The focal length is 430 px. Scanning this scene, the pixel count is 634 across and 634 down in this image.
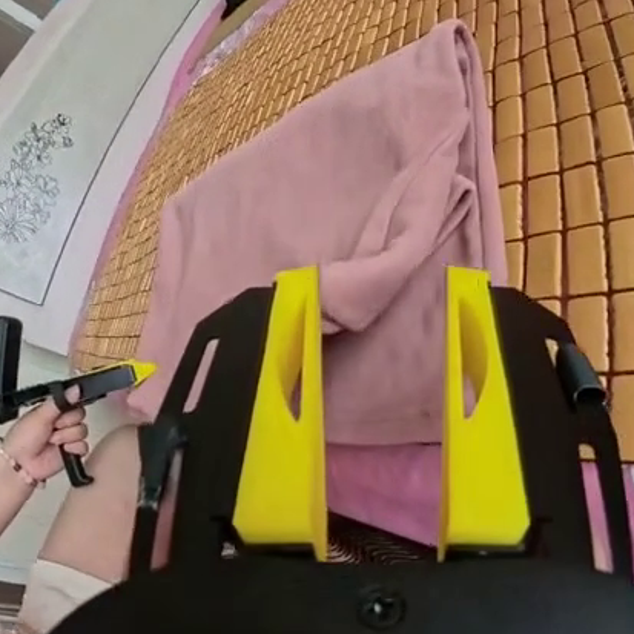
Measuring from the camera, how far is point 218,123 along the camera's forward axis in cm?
83.5

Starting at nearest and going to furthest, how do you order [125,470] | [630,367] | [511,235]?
[630,367]
[511,235]
[125,470]

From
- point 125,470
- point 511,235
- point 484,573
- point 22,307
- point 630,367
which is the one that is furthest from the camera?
point 22,307

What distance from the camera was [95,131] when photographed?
131.1 cm

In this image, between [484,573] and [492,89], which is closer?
[484,573]

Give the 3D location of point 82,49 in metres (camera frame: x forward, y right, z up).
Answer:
(1.259, -0.884, 0.914)

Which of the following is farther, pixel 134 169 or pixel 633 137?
pixel 134 169

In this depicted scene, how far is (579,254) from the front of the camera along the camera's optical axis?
218mm

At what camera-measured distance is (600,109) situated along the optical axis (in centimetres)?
22.8

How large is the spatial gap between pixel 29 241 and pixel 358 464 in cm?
134.6

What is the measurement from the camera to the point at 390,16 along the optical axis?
0.49 metres

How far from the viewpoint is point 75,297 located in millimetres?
1295

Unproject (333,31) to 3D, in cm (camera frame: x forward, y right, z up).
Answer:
(60.5, 1.4, 45.9)

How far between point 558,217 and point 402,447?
0.587 ft

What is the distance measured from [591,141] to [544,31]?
14.5 centimetres

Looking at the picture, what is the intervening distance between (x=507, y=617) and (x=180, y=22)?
1949 millimetres

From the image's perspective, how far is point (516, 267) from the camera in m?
0.25

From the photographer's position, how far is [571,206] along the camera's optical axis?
0.23m

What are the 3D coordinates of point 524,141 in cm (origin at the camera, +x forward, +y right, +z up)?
(27.3, 14.9, 12.7)

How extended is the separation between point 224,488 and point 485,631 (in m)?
0.05

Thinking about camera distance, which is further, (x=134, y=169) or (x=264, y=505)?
(x=134, y=169)

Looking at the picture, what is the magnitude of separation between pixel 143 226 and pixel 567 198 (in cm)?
95.9

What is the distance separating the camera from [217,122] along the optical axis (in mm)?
857
